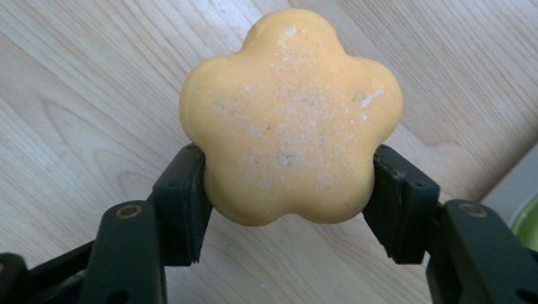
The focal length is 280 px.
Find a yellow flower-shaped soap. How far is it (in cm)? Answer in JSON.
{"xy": [289, 108], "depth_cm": 7.0}
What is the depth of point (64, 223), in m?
0.128
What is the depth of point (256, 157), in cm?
7.1
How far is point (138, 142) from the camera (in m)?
0.129
